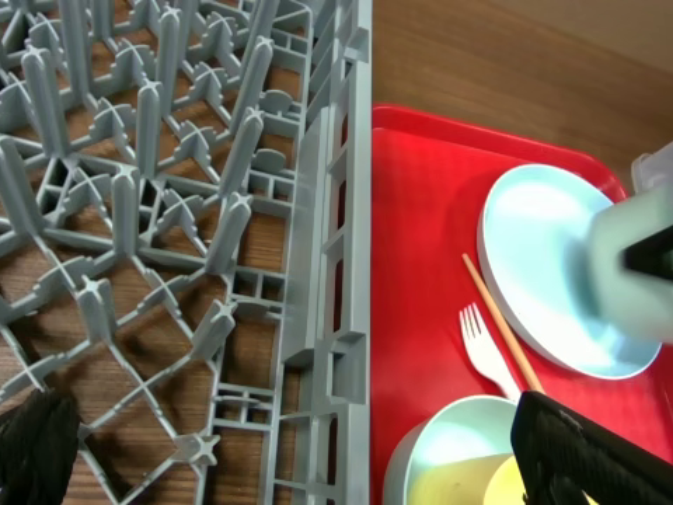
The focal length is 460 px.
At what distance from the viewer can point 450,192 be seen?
1.271ft

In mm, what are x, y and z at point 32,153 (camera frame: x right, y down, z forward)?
(-180, -59, 253)

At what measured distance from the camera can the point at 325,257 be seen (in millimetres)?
245

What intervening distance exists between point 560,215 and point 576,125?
145 mm

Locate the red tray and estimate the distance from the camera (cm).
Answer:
(421, 253), 35.1 cm

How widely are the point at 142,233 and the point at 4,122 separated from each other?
0.351 ft

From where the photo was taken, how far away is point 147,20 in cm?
31.9

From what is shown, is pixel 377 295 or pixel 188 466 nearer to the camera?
pixel 188 466

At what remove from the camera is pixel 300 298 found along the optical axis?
25.5 centimetres

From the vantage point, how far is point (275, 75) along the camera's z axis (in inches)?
14.37

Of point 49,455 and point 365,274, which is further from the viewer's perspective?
point 365,274

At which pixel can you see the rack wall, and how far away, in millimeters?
[328, 281], 237 millimeters

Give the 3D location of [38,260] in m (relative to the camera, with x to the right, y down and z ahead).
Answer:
(-0.169, 0.004, 0.242)

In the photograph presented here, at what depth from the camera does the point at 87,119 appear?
11.19 inches

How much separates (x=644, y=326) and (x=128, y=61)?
39.6cm

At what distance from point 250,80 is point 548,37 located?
44.6 centimetres

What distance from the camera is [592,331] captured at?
0.381m

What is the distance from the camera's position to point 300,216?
11.48 inches

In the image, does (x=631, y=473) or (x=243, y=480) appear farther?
(x=243, y=480)
